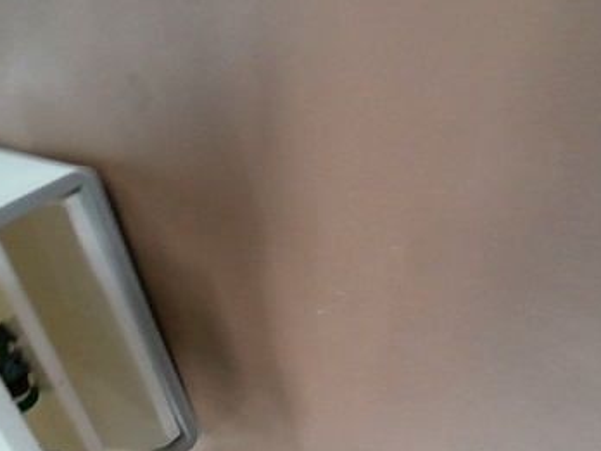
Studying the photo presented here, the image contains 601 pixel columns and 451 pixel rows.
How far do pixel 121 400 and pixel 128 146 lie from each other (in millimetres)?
259

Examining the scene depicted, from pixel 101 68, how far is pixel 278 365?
0.225m

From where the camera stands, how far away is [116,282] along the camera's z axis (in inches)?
20.72

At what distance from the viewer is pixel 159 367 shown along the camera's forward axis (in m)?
0.569

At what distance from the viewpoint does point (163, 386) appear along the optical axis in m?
0.578

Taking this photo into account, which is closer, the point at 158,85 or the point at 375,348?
the point at 375,348

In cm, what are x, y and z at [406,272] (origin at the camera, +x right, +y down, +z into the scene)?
(4.9, 2.2, 31.1)

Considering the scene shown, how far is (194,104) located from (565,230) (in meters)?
0.217

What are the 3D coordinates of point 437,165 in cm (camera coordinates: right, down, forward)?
(5.5, -2.4, 27.0)

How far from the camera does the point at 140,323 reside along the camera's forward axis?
547 millimetres

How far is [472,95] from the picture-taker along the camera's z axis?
243mm

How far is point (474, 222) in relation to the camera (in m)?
0.269

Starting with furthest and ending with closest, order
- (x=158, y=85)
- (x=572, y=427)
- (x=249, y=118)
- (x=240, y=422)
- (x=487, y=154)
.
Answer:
(x=240, y=422) > (x=158, y=85) > (x=249, y=118) > (x=572, y=427) > (x=487, y=154)

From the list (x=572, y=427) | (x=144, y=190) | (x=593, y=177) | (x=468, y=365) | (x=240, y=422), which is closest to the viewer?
(x=593, y=177)

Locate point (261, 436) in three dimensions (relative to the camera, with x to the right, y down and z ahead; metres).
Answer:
(-0.030, 0.163, 0.513)

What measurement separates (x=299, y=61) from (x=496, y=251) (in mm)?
119

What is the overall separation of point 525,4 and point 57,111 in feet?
1.285

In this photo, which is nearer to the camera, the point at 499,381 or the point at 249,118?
the point at 499,381

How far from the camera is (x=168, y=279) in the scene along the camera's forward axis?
1.661ft

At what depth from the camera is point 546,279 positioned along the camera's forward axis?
0.839 feet

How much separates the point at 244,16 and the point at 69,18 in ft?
0.570

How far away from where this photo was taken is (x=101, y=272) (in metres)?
0.527

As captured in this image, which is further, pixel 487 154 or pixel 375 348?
pixel 375 348
